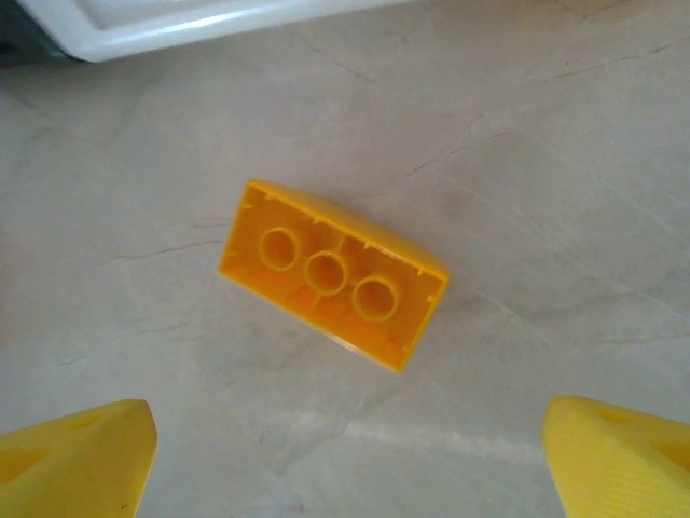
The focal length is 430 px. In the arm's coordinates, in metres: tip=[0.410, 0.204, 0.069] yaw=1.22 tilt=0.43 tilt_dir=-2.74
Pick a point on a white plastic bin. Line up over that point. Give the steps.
White plastic bin: pixel (193, 26)
Spot straight below the gripper: (377, 368)
Error right in the image ≈ -0.046 m
Error up in the image ≈ 0.093 m
Image right, in the arm's axes = (cos(yaw), sin(yaw)) = (cos(1.22), sin(1.22)) = (0.344, 0.939)
Image up, in the arm's axes = (-sin(yaw), cos(yaw)) = (-0.939, 0.344)
Move = error right · image right + error up · image up = -0.046 · (0.344, 0.939) + 0.093 · (-0.939, 0.344) = (-0.103, -0.011) m
Goal = tip + move = (0.410, 0.204) + (-0.103, -0.011) = (0.307, 0.193) m
Distance to move = √((-0.103)² + (-0.011)²) = 0.104 m
Already lined up (within 0.02 m)? 0.104 ≥ 0.02, so no
